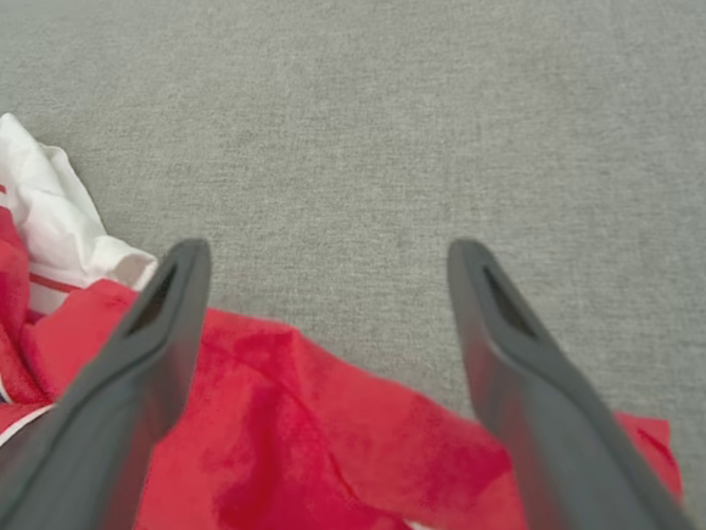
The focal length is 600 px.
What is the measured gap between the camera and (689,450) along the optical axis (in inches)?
7.04

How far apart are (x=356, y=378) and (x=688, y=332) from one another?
0.366ft

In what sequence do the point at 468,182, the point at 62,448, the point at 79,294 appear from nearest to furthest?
the point at 62,448 < the point at 79,294 < the point at 468,182

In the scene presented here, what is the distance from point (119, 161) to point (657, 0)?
27.4cm

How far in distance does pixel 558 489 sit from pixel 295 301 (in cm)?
15.7

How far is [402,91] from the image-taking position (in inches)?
10.78

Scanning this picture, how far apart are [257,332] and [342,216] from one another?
0.264 ft

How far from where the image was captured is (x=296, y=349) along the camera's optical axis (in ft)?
0.548

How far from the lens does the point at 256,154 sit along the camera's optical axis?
0.265 m

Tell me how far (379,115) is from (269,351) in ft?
0.452

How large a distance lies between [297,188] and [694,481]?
6.66 inches

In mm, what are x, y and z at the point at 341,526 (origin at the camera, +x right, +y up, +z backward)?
(-3, -65, -153)

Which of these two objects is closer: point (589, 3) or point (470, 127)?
point (470, 127)

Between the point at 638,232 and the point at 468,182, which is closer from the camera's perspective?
the point at 638,232

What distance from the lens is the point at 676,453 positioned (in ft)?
0.587

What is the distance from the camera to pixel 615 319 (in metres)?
0.201

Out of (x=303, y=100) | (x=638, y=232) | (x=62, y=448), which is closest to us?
(x=62, y=448)

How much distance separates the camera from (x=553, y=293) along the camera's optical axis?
208 millimetres

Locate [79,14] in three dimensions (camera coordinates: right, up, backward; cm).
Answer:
(-18.8, 17.3, -38.6)

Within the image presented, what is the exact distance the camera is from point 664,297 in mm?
202

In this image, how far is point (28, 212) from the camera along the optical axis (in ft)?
0.775

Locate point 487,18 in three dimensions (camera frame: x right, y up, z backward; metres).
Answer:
(0.068, 0.126, -0.298)

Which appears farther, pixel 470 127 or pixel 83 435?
pixel 470 127
